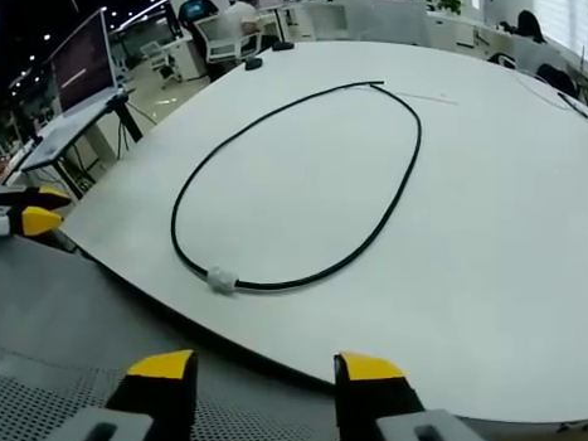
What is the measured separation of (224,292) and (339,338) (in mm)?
124

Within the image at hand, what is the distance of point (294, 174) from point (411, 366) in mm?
277

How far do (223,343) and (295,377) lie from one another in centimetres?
7.9

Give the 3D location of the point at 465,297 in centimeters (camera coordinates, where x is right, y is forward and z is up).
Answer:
(16.7, 21.0, -7.0)

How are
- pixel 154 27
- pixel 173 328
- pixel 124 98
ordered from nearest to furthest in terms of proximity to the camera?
pixel 173 328 → pixel 124 98 → pixel 154 27

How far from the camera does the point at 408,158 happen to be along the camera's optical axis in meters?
0.354

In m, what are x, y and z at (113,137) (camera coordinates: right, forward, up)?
(-1.344, 1.620, 0.662)

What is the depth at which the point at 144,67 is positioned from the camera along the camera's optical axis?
4.295m

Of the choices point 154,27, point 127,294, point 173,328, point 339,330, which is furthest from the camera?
point 154,27

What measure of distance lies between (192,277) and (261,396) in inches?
6.03

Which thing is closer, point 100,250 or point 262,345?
point 262,345

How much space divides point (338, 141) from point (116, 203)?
0.407 metres

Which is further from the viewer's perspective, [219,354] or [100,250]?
[100,250]

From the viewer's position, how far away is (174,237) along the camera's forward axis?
1.053ft

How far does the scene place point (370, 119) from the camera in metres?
0.440

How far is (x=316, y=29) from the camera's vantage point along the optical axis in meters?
1.935

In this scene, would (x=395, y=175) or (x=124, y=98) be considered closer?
(x=395, y=175)

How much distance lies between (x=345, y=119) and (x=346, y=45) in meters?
0.664

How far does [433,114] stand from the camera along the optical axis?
43.3 cm

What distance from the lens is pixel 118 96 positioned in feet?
1.567

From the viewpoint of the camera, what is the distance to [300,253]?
0.911ft

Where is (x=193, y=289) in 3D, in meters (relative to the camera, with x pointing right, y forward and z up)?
(-0.109, 0.268, -0.074)

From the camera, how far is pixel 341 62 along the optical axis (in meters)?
0.703
